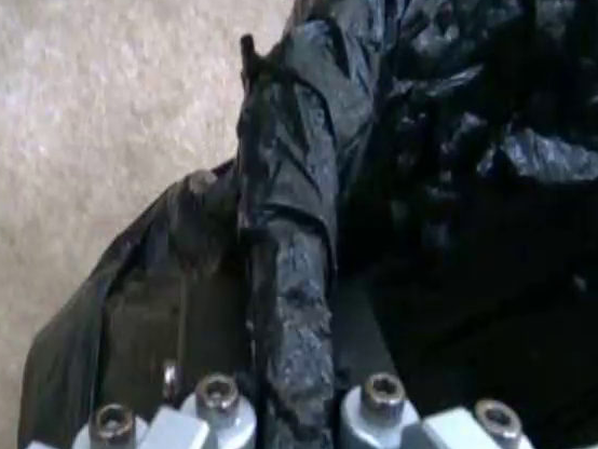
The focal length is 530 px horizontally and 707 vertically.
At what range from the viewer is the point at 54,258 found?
373 mm

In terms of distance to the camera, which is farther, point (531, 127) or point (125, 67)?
point (125, 67)

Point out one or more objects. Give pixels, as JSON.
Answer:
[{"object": "black bag", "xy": [289, 314]}]

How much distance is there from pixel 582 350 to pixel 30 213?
0.349 meters

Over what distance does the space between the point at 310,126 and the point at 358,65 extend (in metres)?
0.025

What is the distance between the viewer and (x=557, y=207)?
21.6 centimetres

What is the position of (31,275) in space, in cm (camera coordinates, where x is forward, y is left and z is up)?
(35.5, 19.1, -2.7)

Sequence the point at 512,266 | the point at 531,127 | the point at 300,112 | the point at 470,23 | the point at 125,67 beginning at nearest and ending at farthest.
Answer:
the point at 300,112, the point at 470,23, the point at 531,127, the point at 512,266, the point at 125,67

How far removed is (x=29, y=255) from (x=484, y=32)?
315mm

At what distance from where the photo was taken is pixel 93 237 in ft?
1.318

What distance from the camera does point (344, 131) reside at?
0.128m

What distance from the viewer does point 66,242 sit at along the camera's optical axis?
384 mm

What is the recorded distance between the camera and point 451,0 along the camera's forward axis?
0.171 meters

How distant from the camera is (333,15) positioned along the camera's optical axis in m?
0.139

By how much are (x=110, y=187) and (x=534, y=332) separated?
329 millimetres

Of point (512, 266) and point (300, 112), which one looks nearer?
point (300, 112)

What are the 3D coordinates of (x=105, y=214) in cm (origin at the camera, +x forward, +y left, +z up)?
(41.9, 16.0, 0.7)

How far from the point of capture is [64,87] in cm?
44.3
